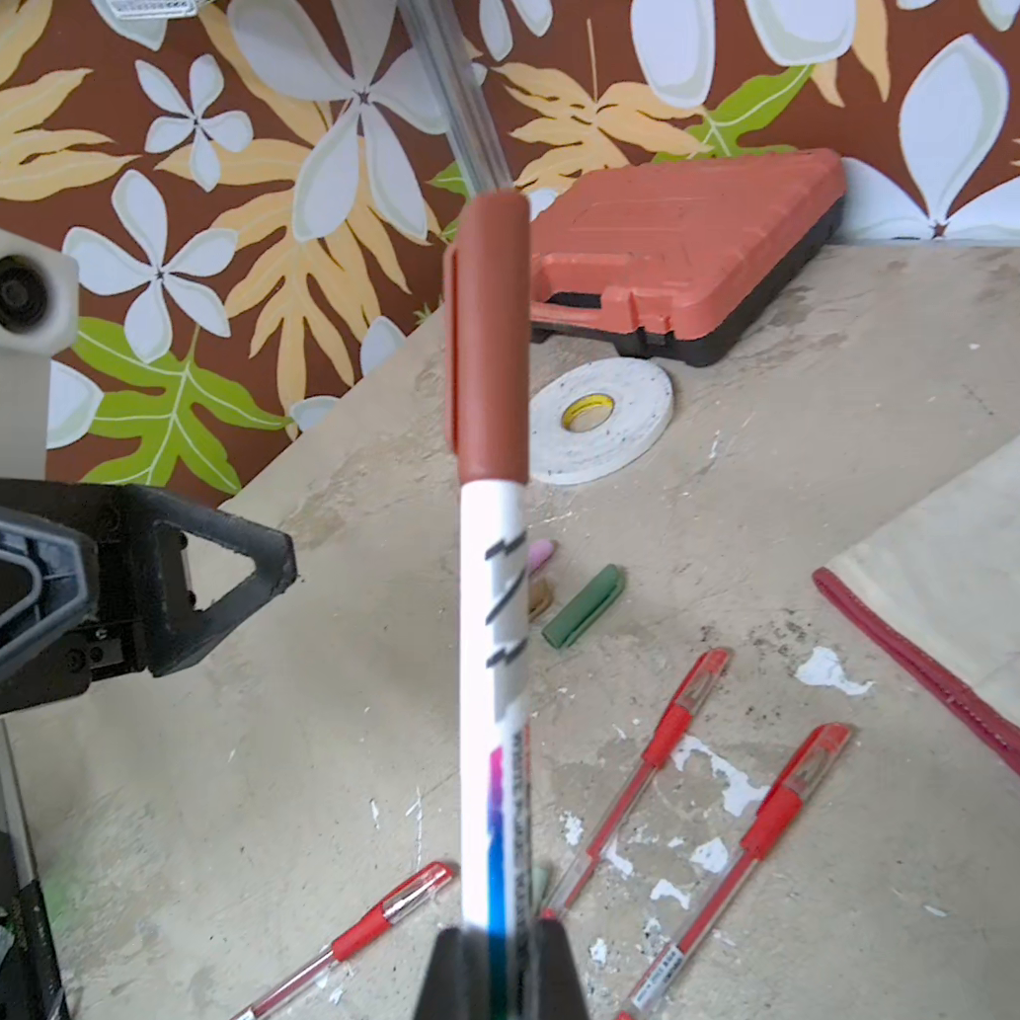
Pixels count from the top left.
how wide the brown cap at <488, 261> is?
Best guess: 1.2 centimeters.
